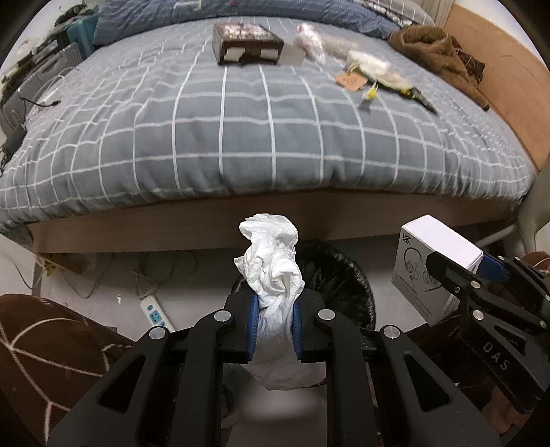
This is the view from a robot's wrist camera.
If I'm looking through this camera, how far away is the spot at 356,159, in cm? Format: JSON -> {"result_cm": 20.0}
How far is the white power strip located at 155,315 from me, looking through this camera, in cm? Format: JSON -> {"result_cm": 52.2}
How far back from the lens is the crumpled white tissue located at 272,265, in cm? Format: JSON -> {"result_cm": 10.2}
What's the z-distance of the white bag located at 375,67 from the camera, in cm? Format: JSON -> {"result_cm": 21.4}
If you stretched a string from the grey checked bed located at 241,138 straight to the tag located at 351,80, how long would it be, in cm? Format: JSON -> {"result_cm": 17.6}
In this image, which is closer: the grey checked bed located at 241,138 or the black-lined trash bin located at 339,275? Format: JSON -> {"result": "grey checked bed"}
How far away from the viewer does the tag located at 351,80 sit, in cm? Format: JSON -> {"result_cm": 21.6}
